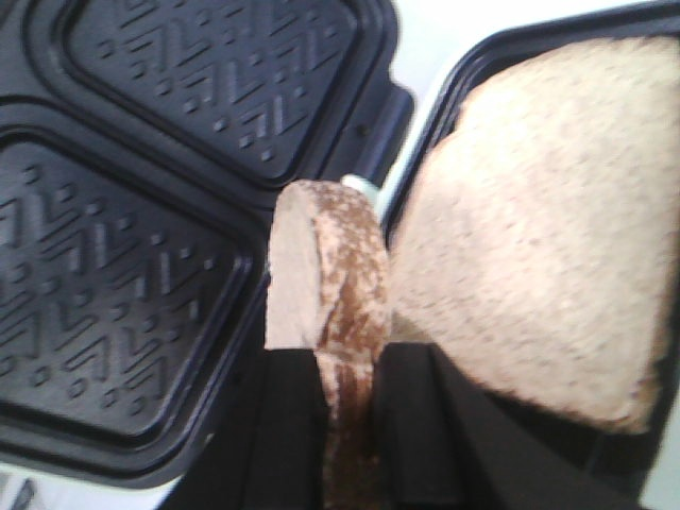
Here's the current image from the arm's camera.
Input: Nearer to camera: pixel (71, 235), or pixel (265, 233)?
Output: Pixel (71, 235) is closest.
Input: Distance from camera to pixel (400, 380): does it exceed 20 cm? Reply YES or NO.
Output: NO
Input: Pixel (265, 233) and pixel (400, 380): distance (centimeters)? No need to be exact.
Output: About 15 cm apart.
